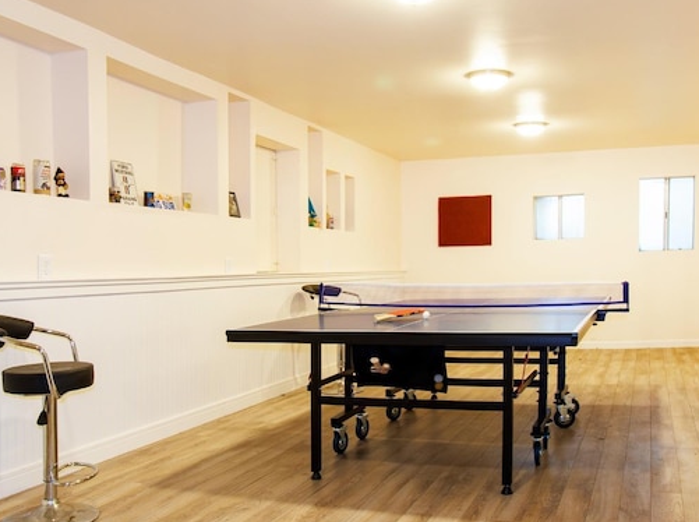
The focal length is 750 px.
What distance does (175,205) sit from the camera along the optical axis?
5.13 m

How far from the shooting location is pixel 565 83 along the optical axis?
214 inches

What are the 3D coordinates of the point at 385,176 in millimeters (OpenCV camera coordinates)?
(432, -1006, 8921)

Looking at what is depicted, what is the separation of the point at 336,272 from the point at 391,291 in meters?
1.75

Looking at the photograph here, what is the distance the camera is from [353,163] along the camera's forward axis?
7813mm

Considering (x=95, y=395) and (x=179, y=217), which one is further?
(x=179, y=217)

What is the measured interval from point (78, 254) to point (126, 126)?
3.66 feet

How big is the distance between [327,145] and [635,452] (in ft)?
13.7

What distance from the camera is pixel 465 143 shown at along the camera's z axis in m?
8.13

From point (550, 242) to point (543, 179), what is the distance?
759 mm

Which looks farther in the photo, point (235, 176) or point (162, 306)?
point (235, 176)

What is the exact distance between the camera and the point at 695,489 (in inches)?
129

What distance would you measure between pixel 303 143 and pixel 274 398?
90.5 inches

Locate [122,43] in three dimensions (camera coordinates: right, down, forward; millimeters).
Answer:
(-1306, -1246, 4319)

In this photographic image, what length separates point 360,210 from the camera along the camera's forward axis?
8.05m

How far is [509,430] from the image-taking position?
3.21 m

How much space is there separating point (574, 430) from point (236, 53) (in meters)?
3.07

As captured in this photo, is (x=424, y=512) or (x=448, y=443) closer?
(x=424, y=512)

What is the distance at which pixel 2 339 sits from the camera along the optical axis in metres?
2.89

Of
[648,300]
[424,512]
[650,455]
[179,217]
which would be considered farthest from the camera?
[648,300]

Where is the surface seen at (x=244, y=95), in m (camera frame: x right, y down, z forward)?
(-0.78, -1.24, 5.61)

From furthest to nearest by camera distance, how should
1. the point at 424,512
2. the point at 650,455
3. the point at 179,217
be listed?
the point at 179,217
the point at 650,455
the point at 424,512

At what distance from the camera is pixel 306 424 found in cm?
471
